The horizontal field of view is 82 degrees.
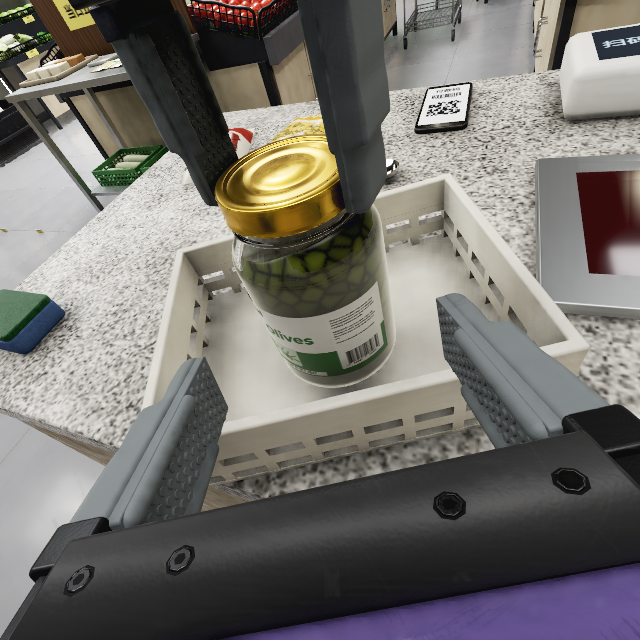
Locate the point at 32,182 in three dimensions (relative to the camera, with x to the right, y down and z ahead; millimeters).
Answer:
(-2750, -1315, 3515)

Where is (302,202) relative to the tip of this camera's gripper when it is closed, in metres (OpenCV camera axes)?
(-0.009, -0.063, -0.003)

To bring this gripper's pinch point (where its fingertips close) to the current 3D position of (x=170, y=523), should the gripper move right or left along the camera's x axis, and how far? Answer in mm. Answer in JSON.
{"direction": "left", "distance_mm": 29}

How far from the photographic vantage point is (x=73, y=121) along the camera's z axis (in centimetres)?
474.3

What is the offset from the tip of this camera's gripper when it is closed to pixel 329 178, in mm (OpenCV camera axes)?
(2, -76, 6)

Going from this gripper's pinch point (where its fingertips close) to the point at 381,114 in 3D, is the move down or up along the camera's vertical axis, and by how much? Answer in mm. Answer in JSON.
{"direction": "up", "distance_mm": 92}

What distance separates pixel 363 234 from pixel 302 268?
34 millimetres

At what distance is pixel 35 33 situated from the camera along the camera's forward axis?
4615mm

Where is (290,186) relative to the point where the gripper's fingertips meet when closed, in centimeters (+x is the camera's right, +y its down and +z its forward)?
(-1.5, -7.4, 1.0)

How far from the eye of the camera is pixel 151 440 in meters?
0.108

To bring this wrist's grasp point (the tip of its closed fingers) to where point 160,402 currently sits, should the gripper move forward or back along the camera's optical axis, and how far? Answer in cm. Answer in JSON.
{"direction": "back", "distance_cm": 2.9}

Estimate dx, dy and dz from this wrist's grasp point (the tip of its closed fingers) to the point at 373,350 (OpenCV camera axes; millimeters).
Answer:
(30, 4, 72)

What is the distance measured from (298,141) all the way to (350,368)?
0.430 ft

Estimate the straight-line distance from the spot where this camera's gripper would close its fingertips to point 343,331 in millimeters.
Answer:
50

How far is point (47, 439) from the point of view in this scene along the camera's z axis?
4.677 ft

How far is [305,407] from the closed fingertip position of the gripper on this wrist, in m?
0.063

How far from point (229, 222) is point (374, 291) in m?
0.081

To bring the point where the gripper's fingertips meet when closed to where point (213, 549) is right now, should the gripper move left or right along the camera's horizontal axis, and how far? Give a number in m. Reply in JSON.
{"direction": "left", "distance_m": 0.019}

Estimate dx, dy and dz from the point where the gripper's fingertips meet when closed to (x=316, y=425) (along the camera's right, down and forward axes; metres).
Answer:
(-0.004, 0.046, 0.060)

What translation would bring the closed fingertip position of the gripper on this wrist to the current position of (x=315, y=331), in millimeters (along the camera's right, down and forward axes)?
(-5, -9, 45)
